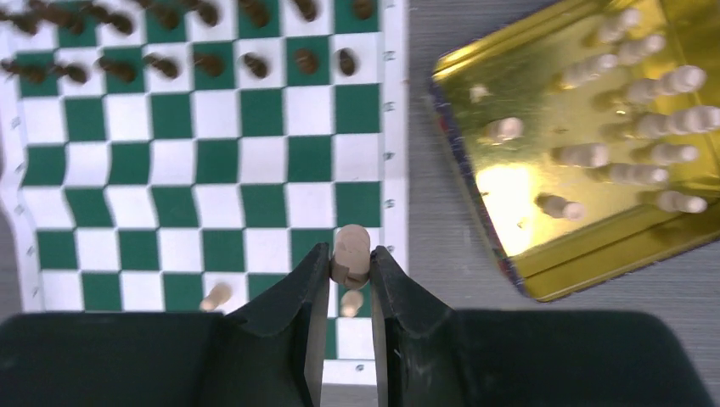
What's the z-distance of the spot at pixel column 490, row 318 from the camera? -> 3.5cm
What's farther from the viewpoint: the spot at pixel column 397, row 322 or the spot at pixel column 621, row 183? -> the spot at pixel column 621, row 183
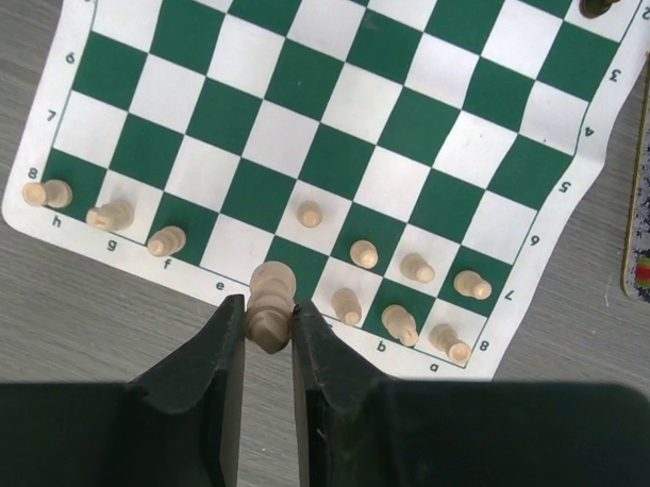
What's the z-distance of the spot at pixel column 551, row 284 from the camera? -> 31.0cm
